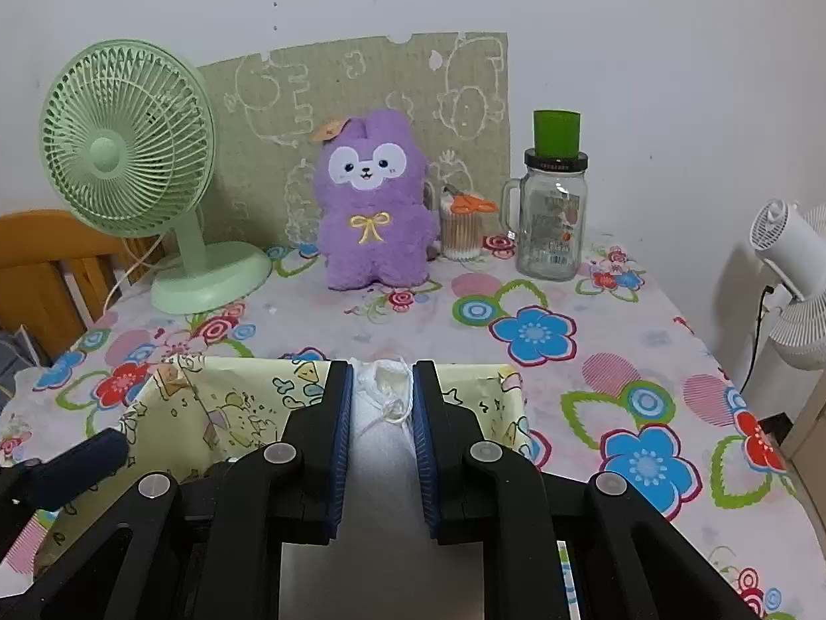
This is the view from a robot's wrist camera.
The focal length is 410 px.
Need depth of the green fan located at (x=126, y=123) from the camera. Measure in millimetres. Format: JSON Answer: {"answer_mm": 311}
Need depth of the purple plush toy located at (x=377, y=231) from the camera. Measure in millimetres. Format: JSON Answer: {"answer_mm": 438}
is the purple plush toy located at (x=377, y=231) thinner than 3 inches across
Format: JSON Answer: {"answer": false}
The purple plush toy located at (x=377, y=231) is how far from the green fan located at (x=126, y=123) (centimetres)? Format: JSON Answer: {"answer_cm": 28.3}
